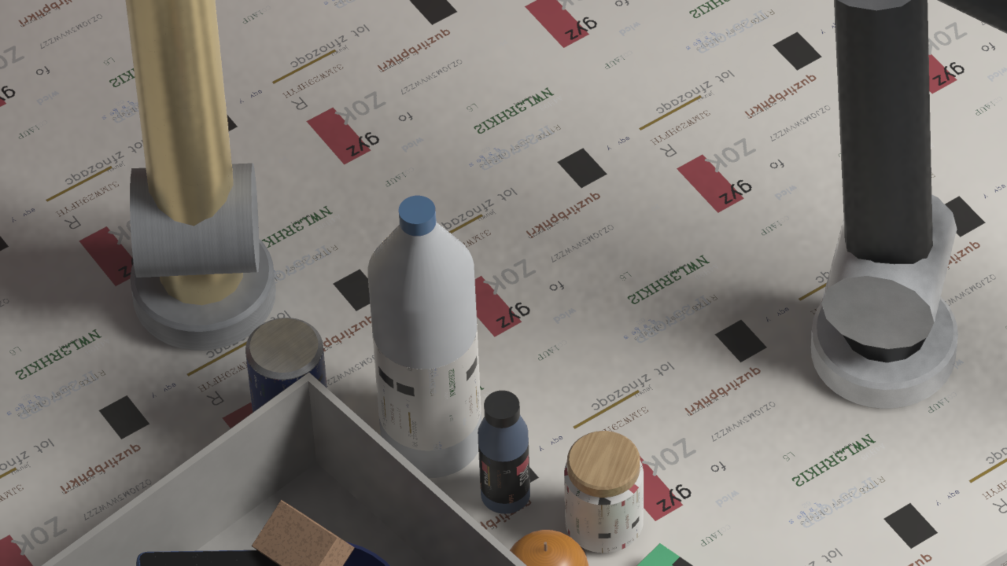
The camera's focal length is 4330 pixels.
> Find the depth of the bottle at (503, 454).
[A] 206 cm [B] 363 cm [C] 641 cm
[B] 363 cm
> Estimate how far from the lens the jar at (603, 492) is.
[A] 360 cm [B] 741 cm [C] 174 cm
[A] 360 cm
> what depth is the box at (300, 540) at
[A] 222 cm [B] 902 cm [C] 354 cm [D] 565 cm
[C] 354 cm
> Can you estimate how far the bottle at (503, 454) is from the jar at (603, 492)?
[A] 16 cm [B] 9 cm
[B] 9 cm
